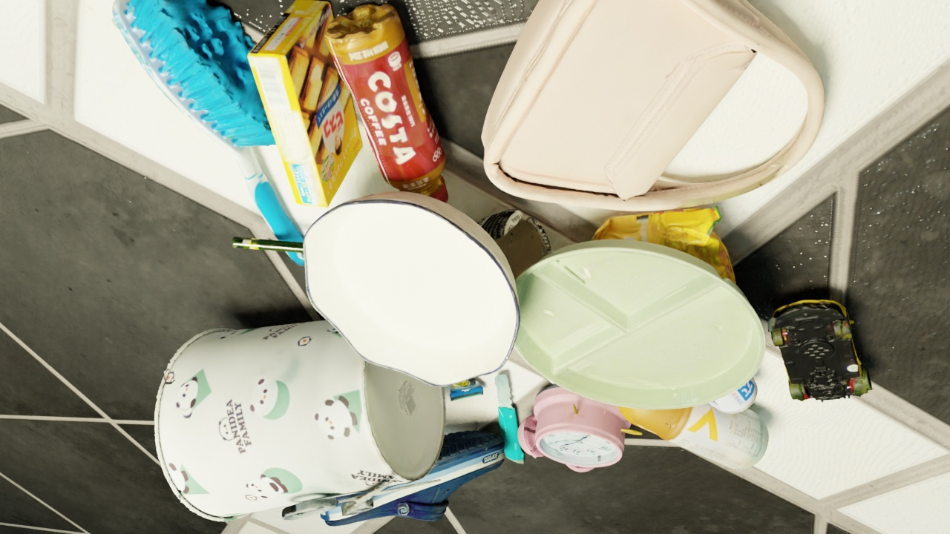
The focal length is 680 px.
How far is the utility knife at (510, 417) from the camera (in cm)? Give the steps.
Edges: (500, 372), (515, 462)
True span across the view ≈ 12.1 cm
Apparent span = √((515 − 500)² + (462 − 372)²) = 91 px
Depth = focal length × true span ÷ apparent span = 680 × 12.1 ÷ 91 = 90.4 cm
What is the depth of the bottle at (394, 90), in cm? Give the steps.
Edges: (365, 3), (429, 196)
True span across the view ≈ 16.5 cm
Apparent span = √((429 − 365)² + (196 − 3)²) = 203 px
Depth = focal length × true span ÷ apparent span = 680 × 16.5 ÷ 203 = 55.3 cm
